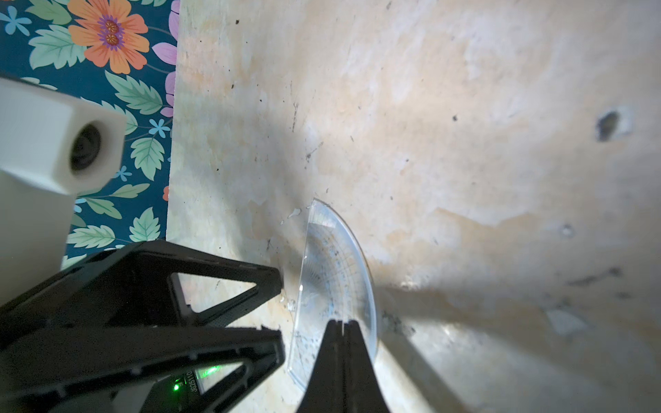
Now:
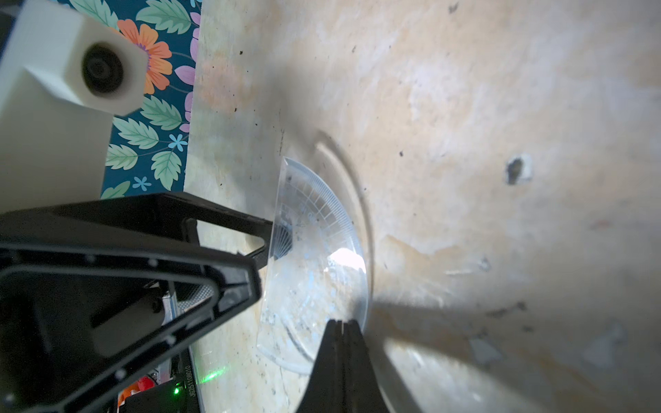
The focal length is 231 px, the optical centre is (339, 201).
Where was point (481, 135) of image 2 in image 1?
[563, 88]
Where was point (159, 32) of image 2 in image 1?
[132, 3]
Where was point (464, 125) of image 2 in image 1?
[540, 80]
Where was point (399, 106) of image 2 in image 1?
[452, 65]
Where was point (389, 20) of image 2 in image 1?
out of view
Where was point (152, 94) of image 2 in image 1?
[127, 74]
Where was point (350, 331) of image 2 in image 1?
on the gripper
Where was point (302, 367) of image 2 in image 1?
hidden
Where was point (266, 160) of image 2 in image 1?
[276, 139]
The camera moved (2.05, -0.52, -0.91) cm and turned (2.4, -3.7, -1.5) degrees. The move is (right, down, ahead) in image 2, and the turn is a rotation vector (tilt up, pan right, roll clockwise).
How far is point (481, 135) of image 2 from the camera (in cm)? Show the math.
Match in image 1: (563, 88)
Lens distortion: small, but non-square pixels can throw off triangulation
Estimated depth ≈ 6.3 cm
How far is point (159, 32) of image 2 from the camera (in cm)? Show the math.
Match in image 1: (132, 3)
Lens distortion: small, but non-square pixels can throw off triangulation
Estimated depth ≈ 41.7 cm
